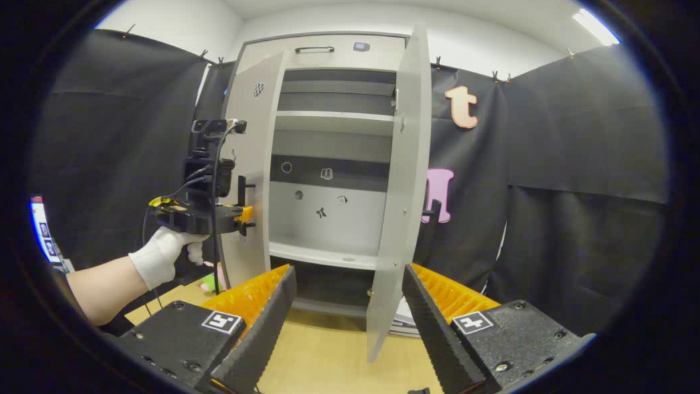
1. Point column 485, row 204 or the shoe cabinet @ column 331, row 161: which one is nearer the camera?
shoe cabinet @ column 331, row 161
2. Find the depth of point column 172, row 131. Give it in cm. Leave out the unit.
79.2
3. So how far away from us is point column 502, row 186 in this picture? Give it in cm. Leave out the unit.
104.0
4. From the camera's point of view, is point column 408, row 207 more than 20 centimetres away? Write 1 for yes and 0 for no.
1
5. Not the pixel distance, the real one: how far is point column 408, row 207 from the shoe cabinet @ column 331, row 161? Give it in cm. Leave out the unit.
64.2
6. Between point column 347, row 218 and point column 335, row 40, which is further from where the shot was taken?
point column 347, row 218
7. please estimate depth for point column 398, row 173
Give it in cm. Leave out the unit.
42.3
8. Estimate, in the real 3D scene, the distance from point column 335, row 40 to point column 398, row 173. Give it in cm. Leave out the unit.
50.7
